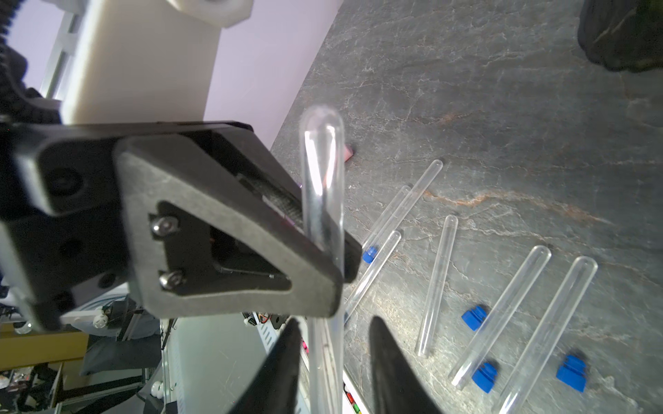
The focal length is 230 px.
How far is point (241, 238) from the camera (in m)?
0.079
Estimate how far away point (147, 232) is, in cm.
7.4
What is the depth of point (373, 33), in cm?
45.3
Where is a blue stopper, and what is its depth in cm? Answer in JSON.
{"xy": [572, 371], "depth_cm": 18.0}
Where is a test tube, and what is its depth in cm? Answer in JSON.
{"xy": [489, 331], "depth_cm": 22.7}
